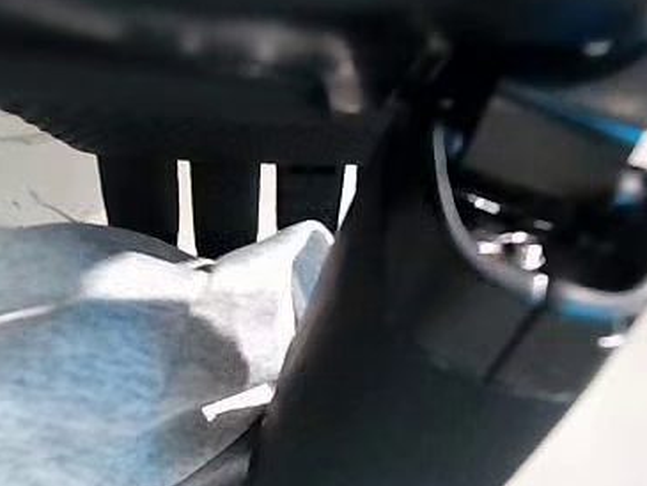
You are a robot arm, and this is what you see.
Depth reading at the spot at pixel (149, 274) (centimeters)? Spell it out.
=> eight centimetres
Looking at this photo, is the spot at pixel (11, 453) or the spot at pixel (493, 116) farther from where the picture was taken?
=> the spot at pixel (11, 453)
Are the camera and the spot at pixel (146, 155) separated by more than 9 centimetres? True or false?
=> false
